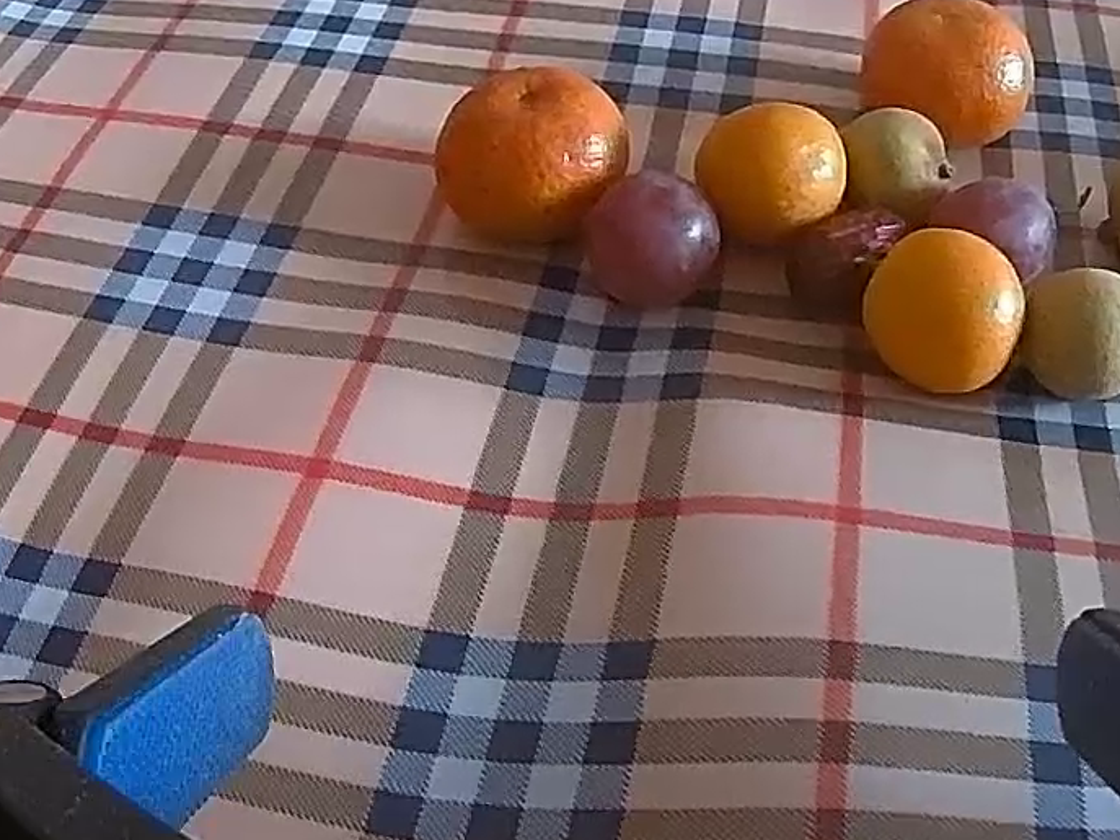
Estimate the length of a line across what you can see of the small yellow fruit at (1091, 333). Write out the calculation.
Real span: about 2.6 cm
Edges: (1091, 268), (1091, 398)
Span in the image = 398 - 268 = 130 px
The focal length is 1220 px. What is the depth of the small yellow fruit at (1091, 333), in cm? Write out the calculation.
Depth = focal length * real span / span in the image = 1220 * 2.6 / 130 = 24.4 cm
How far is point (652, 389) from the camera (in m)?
0.24
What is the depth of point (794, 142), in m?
0.26
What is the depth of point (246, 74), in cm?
31.0
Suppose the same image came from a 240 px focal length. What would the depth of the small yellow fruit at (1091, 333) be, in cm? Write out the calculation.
Depth = focal length * real span / span in the image = 240 * 2.6 / 130 = 4.8 cm
